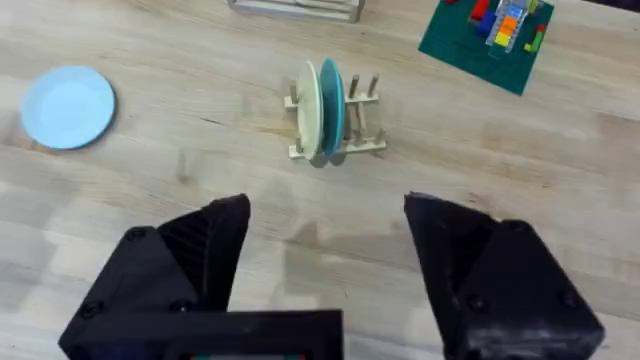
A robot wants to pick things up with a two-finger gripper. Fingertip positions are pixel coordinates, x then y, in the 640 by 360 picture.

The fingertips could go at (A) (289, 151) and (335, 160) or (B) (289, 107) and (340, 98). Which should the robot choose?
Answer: B

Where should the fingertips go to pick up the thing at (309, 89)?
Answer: [[289, 81], [328, 71]]

